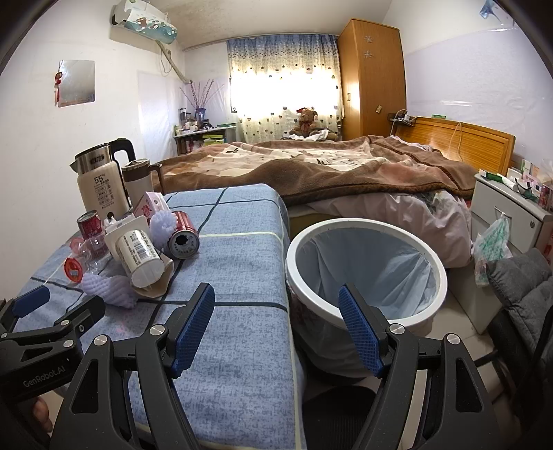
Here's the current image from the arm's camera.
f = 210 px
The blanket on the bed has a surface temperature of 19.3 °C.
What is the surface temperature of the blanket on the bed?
19.3 °C
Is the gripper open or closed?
It is open.
Where along the depth axis is the trash bin located at x=366, y=273, counting from the camera in meters? Answer in JSON.
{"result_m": 0.38}
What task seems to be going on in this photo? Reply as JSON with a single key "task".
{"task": "clearing cans and other rubbish from the table into the bin"}
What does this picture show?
A bedroom seen from a gripper camera, with cans, crumpled items and metal jugs on a blue-covered table, a large round bin beside it, and a bed with a brown blanket behind.
If I drew a straight line from the surface at x=302, y=299 to the trash bin located at x=366, y=273, how long would it be in meters? Answer in JSON.
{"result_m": 0.21}
